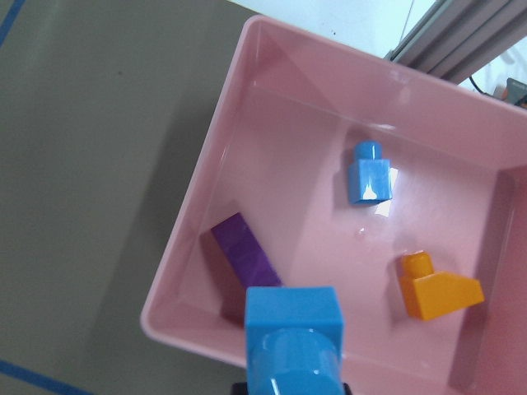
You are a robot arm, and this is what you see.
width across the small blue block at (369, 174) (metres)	0.041
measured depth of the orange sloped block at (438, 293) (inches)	13.7
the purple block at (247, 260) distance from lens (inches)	13.7
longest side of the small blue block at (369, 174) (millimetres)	62
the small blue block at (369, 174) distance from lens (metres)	0.365
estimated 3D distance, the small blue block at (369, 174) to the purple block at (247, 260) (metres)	0.141
